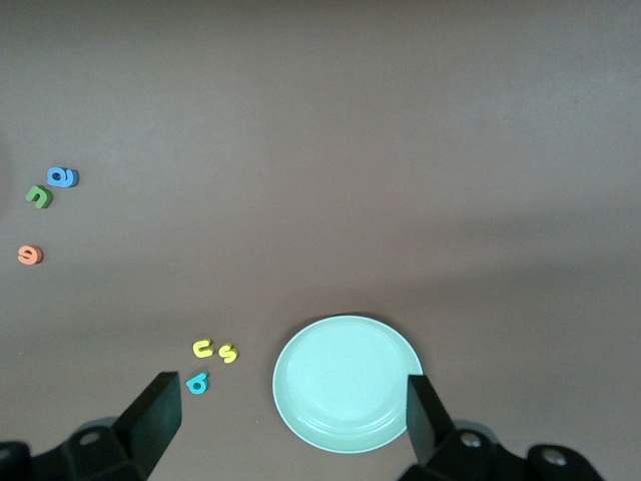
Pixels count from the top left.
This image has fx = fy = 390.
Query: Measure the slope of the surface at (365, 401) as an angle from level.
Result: Approx. 1°.
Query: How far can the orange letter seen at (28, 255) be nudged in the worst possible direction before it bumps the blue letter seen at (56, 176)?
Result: Approx. 88 millimeters.
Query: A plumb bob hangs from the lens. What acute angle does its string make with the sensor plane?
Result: Approx. 80°.
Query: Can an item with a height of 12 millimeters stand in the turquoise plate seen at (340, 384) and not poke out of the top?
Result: Yep.
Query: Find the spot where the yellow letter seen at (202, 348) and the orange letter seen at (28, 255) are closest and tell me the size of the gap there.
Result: Approx. 231 millimeters.
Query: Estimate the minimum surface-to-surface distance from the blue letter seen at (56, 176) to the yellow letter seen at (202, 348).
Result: Approx. 255 millimeters.
